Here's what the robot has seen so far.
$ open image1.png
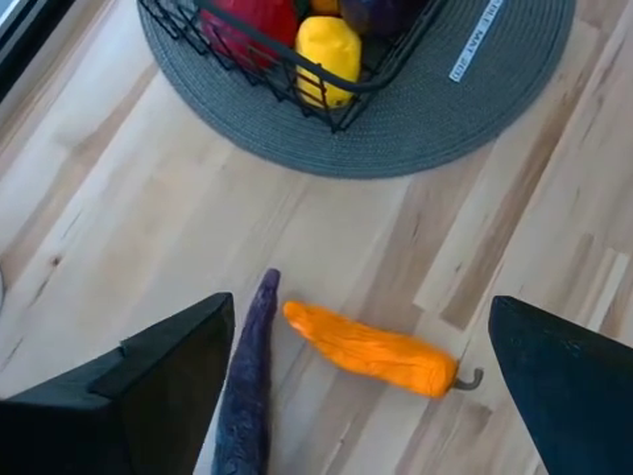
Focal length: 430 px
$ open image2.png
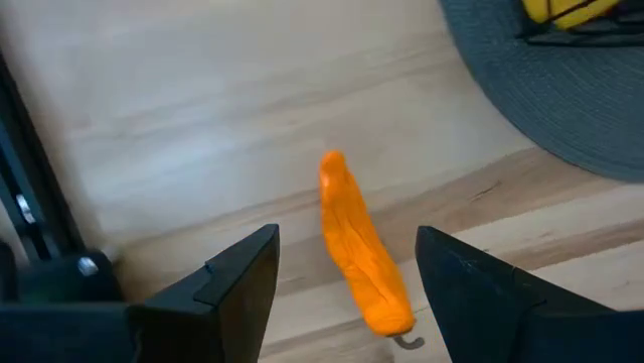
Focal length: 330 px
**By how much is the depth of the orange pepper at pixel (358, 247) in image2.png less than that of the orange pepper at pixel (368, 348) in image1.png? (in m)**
0.089m

